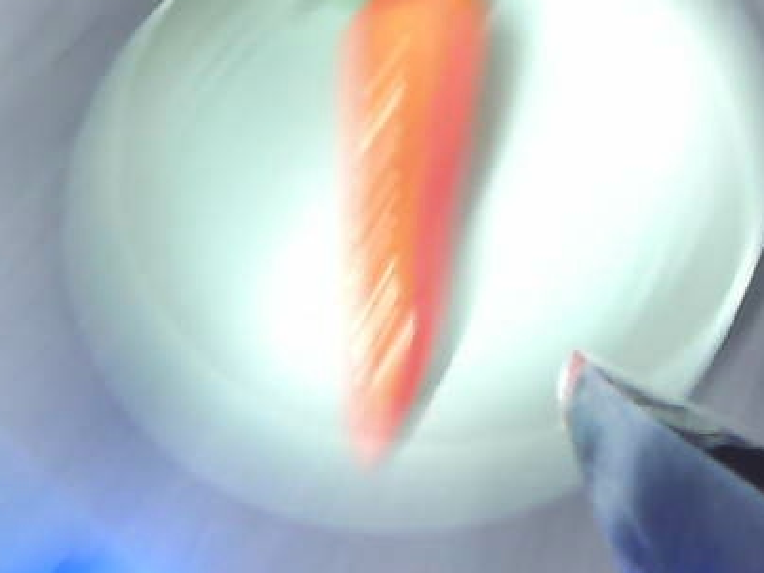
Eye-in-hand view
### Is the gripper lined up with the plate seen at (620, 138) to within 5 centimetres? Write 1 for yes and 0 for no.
0

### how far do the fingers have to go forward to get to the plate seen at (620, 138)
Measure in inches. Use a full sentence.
The axial distance from the jaws to the plate seen at (620, 138) is 5.1 inches.

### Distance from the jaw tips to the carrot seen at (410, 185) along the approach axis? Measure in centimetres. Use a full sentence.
Counting only the direction the gripper points, the carrot seen at (410, 185) is ahead of the jaw tips by 11.0 centimetres.

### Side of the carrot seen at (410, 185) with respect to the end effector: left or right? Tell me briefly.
The carrot seen at (410, 185) lies to the gripper's right.

